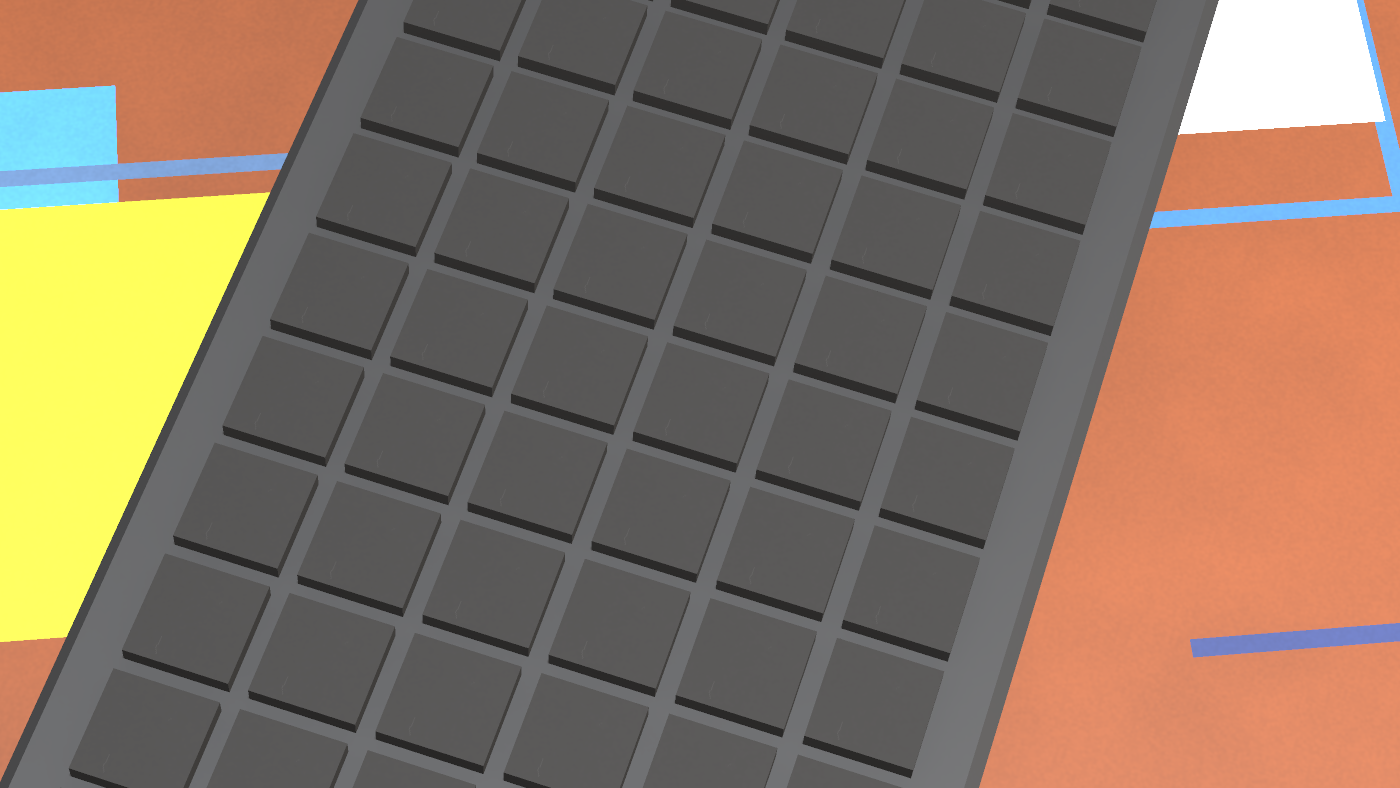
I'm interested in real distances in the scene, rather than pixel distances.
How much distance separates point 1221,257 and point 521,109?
113mm

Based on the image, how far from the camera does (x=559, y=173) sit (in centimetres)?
52.2

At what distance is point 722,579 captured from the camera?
490mm

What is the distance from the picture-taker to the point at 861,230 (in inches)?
20.46

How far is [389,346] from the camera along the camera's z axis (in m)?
0.509

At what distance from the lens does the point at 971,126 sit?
0.530 metres

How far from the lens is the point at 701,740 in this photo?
478 millimetres

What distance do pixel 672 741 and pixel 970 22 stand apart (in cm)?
13.2

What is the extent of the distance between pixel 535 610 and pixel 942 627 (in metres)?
0.058

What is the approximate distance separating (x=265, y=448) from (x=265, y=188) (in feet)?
0.183

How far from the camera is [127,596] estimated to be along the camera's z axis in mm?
488

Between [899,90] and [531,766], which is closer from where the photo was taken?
[531,766]

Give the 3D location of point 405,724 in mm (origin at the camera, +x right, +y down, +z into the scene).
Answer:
(-41, 46, 477)

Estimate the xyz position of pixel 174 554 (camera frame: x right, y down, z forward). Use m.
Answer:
(-0.076, 0.023, 0.491)

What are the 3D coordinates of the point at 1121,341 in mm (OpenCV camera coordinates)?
(66, -8, 532)

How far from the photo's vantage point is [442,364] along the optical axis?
505mm

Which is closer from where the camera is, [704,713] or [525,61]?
[704,713]

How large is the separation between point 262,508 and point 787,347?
0.271 ft

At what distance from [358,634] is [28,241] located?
0.094 m

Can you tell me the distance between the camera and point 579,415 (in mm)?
502
